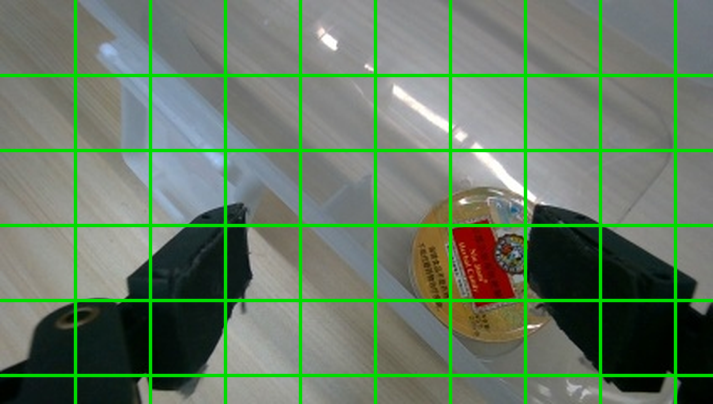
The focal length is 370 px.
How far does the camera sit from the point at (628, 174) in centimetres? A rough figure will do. Looks like 20 cm.
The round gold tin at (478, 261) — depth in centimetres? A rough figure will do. 16 cm, roughly.
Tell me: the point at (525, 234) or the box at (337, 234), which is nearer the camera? The point at (525, 234) is closest.
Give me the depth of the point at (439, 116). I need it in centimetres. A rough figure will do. Approximately 21 cm.
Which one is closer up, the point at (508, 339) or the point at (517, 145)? The closer one is the point at (508, 339).
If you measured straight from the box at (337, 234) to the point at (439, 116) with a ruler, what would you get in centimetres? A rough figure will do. Roughly 9 cm.
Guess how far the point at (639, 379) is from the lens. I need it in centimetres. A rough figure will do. I'd say 7 cm.
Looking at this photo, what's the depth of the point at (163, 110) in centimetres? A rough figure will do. I'd say 11 cm.
